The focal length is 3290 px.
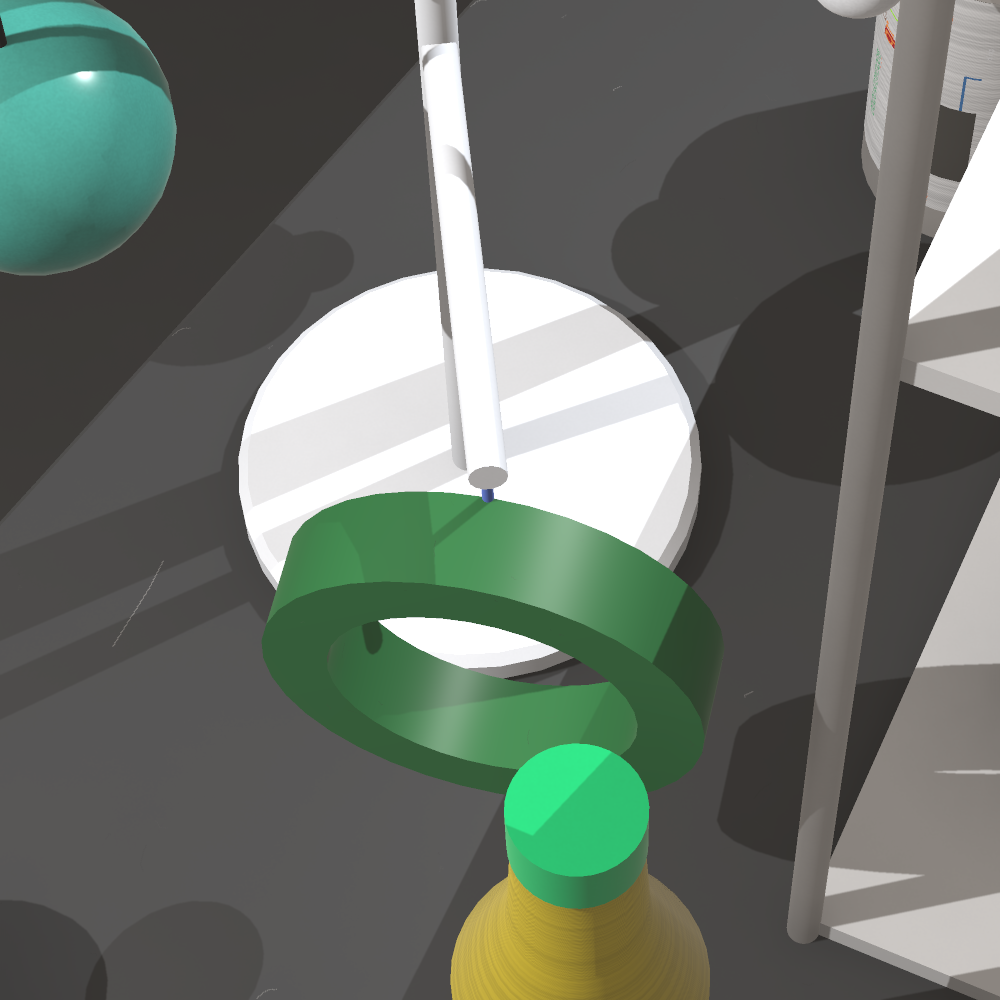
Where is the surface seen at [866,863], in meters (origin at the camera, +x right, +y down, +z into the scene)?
(0.101, 0.101, 0.910)

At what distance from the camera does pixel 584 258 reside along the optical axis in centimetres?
102.2

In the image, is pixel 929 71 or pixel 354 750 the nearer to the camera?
pixel 929 71

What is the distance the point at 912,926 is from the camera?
0.901 m

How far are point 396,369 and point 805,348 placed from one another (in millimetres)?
126

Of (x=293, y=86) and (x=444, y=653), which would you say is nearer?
(x=444, y=653)

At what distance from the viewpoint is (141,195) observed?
75.0cm

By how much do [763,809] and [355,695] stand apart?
170mm

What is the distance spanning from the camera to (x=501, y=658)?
3.085 feet

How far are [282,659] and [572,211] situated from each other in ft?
0.929

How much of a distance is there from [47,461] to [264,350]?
92.6 cm

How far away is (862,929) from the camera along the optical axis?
0.901 metres

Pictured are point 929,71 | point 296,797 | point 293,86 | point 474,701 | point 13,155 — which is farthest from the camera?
point 293,86

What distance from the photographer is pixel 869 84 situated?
3.298 ft

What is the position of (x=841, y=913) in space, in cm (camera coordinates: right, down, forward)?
(9.4, 11.4, 90.3)

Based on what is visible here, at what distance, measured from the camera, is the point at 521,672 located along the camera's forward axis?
3.107ft

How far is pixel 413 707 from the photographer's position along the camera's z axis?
0.817 metres

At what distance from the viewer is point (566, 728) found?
2.674ft

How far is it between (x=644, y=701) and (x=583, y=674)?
0.187m

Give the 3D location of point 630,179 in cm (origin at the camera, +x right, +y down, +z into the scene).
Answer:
(4.1, -10.1, 103.7)

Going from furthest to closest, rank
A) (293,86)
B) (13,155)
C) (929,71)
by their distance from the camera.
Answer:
1. (293,86)
2. (13,155)
3. (929,71)

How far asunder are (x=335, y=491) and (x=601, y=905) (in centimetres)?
30.1
